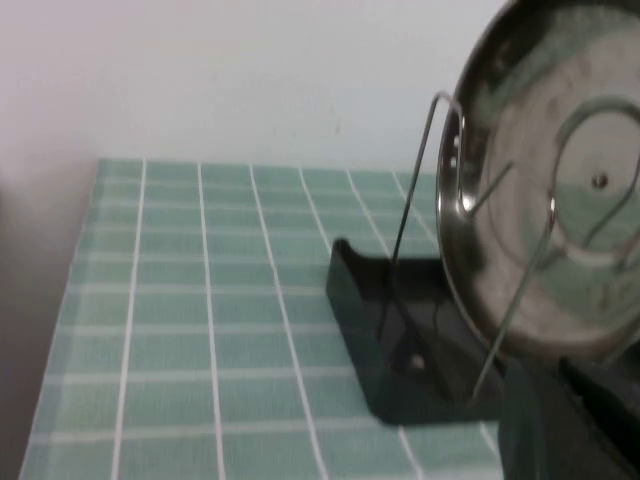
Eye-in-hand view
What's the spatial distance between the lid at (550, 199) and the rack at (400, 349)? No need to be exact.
Roughly 5 inches.

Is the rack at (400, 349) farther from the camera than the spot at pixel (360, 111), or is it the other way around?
The more distant is the spot at pixel (360, 111).

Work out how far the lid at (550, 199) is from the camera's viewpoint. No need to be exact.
Depth: 15 inches.

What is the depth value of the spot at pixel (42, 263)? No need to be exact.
26 inches.

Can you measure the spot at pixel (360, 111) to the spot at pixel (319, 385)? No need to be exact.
It's about 14 inches.

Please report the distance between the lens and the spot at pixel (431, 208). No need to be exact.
I'd say 24 inches.

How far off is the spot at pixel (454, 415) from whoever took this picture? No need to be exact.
It's about 14 inches away.

